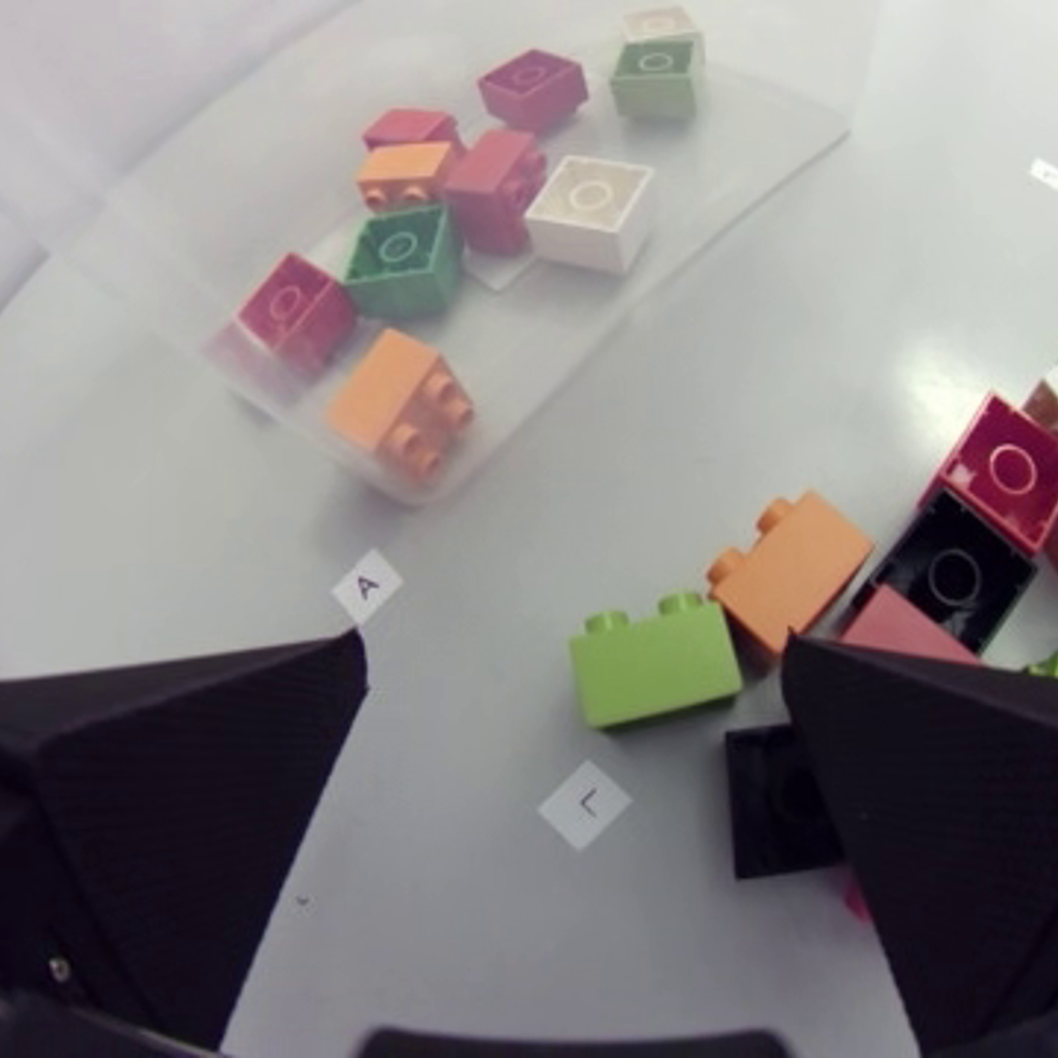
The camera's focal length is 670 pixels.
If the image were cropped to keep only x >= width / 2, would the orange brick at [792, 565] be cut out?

No

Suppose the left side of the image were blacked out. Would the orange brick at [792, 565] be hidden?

No

